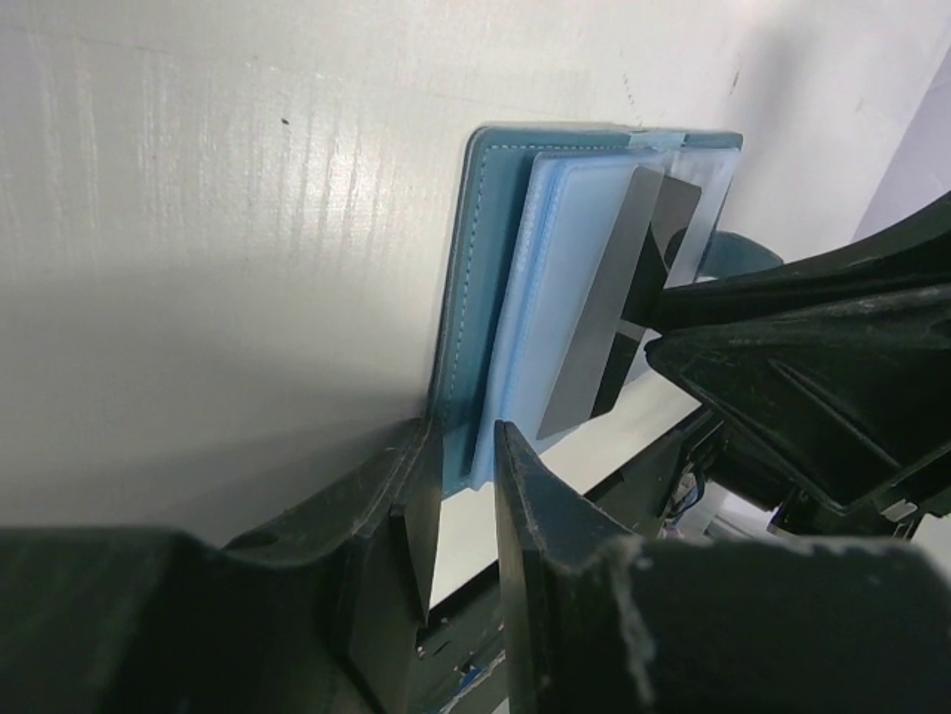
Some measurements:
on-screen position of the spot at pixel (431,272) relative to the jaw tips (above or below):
above
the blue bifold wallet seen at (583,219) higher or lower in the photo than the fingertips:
higher
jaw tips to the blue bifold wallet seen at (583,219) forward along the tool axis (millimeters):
36
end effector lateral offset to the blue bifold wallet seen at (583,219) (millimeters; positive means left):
-29
